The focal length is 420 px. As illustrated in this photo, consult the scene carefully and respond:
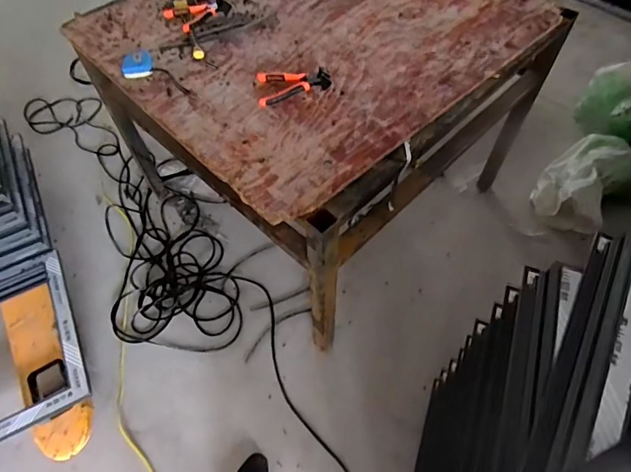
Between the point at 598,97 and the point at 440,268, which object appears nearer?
the point at 440,268

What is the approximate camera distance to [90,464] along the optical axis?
122.5 cm

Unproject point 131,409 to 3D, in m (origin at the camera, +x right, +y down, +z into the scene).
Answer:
(-0.577, 0.543, 1.324)

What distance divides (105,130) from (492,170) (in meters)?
1.695

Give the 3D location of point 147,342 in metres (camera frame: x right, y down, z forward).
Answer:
(-0.576, 0.365, 1.445)

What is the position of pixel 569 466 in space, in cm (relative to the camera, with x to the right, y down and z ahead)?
(27.7, 25.2, 46.0)

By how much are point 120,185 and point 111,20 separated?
31.04 inches

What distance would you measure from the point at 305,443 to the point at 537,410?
842mm

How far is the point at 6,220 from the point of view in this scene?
130.0 cm

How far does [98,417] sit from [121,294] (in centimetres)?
41.7

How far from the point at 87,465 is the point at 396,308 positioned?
105.5 centimetres

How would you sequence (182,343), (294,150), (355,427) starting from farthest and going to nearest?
(182,343)
(355,427)
(294,150)

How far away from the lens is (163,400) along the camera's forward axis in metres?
1.344

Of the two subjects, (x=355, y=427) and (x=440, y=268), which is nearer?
(x=355, y=427)

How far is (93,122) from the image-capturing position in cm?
197.0

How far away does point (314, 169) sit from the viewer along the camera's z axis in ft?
2.724

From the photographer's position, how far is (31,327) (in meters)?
1.365

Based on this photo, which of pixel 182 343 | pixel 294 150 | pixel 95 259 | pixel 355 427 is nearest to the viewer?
pixel 294 150

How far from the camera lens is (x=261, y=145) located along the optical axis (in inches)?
34.25

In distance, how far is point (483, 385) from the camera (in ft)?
2.438

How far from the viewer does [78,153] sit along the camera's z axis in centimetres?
187.4

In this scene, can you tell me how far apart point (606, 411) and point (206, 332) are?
1.206m

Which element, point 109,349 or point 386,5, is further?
point 109,349
